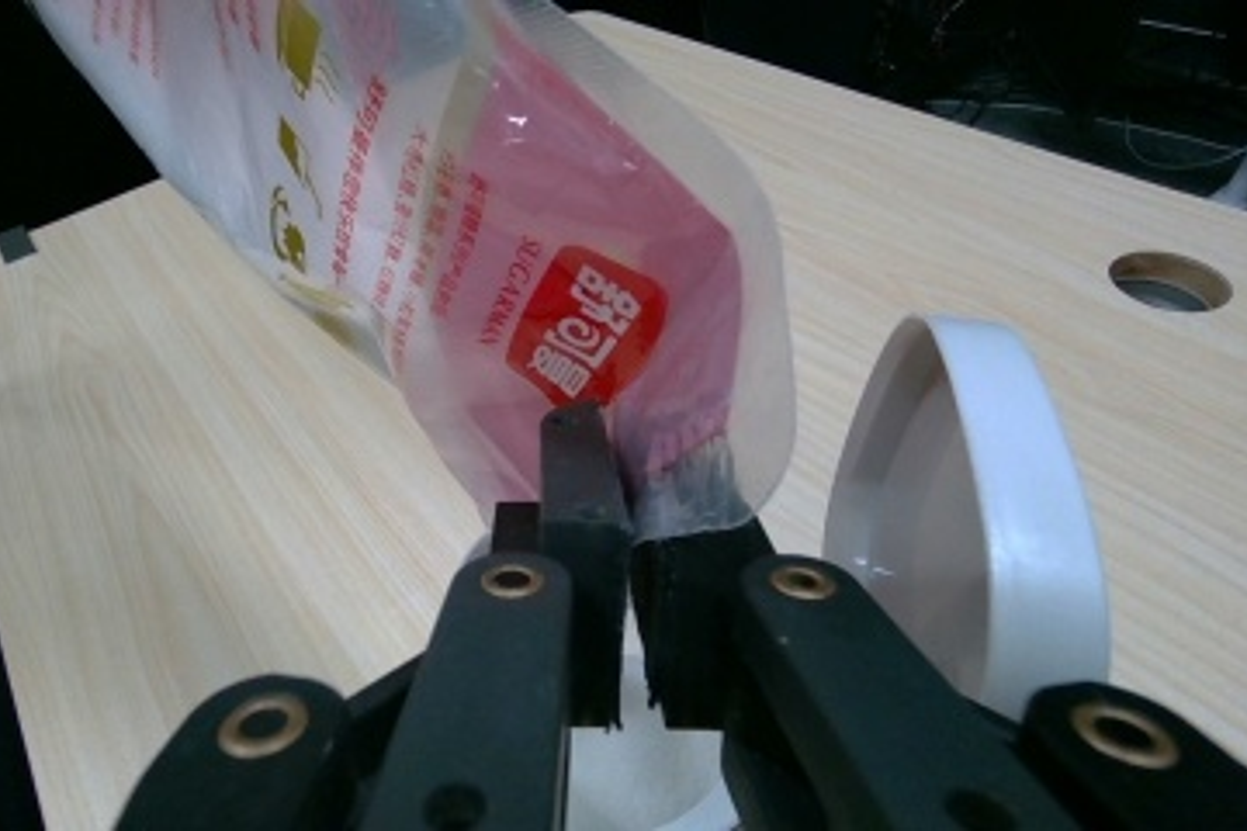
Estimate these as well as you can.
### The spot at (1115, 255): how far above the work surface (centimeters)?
Its height is 0.0 centimetres.

